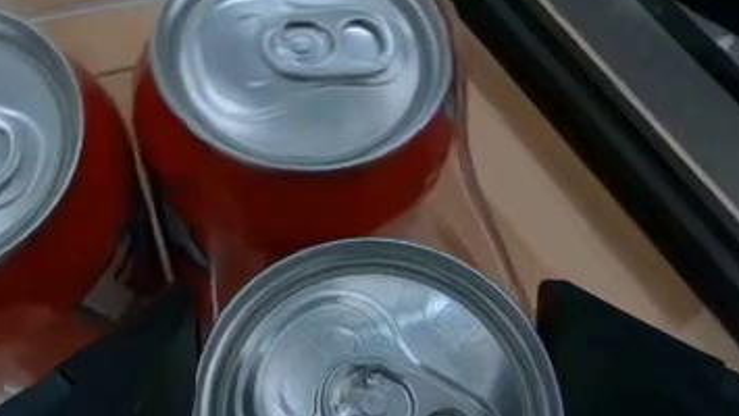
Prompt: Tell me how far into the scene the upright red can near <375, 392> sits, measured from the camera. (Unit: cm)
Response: 9.2 centimeters

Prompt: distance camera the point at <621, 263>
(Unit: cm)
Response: 26.2 centimeters

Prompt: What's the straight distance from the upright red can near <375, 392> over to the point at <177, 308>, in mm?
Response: 29 millimeters

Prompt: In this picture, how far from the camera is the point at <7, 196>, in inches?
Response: 3.9 inches

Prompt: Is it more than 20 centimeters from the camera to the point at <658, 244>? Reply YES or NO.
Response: YES

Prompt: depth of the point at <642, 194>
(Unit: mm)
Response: 261 millimeters

